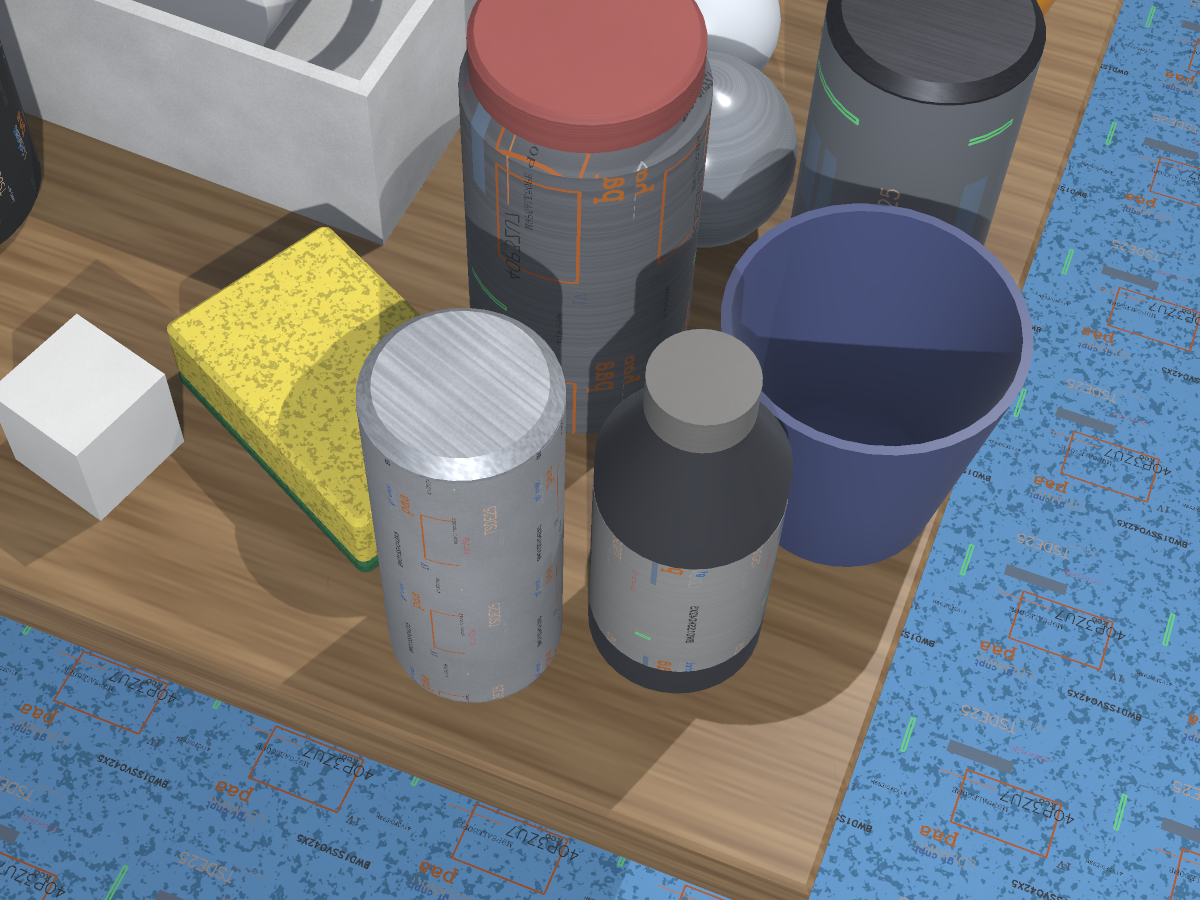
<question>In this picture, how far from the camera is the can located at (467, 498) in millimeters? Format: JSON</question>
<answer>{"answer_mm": 478}</answer>
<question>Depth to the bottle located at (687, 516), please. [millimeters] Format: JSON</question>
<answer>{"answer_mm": 505}</answer>
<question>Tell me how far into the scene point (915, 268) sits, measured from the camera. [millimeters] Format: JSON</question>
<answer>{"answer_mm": 589}</answer>
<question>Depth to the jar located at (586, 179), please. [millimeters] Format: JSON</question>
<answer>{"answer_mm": 522}</answer>
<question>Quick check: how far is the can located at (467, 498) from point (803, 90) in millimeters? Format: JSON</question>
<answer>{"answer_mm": 304}</answer>
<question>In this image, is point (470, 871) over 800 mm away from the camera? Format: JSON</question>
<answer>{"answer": true}</answer>
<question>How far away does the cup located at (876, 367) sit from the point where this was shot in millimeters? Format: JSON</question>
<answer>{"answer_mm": 624}</answer>
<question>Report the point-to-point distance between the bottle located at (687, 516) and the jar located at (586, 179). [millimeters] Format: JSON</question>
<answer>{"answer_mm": 96}</answer>
